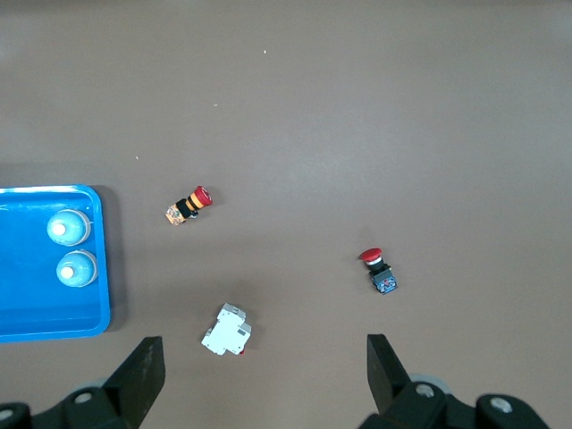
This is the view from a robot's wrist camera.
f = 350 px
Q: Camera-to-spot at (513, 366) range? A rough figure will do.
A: 0.66 metres.
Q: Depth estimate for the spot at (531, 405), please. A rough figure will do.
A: 0.67 metres.
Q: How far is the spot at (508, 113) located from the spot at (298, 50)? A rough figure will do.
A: 0.40 metres.
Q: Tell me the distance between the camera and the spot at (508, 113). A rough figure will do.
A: 0.63 metres.
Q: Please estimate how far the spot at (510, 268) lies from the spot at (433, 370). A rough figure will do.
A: 0.24 metres.
